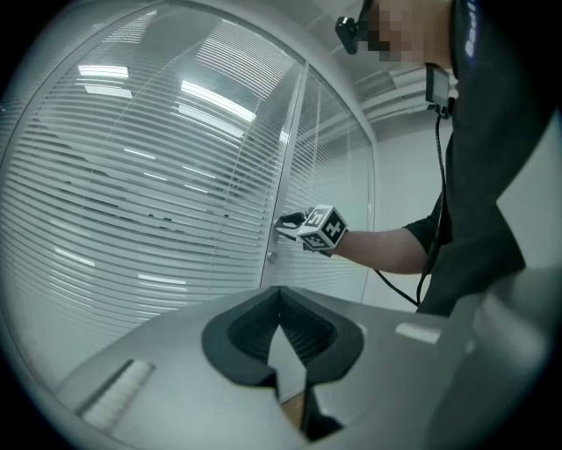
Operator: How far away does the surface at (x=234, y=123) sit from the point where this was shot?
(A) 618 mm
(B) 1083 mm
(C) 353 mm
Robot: (C) 353 mm
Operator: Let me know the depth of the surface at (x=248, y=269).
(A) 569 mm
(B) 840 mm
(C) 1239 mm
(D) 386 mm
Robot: (D) 386 mm
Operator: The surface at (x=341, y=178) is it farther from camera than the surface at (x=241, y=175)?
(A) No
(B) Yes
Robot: (B) Yes
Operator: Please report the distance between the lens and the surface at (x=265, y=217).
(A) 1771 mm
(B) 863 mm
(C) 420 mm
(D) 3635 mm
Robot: (C) 420 mm
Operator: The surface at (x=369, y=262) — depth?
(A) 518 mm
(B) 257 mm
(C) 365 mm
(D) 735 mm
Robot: (B) 257 mm
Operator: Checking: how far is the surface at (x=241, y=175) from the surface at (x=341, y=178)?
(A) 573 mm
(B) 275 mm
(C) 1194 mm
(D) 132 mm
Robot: (A) 573 mm
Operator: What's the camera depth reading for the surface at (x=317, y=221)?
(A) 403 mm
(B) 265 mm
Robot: (B) 265 mm
